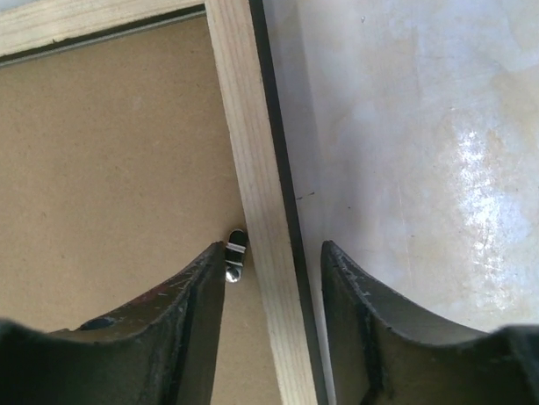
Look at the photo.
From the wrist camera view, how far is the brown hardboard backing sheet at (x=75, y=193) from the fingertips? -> My estimate: 9.6 cm.
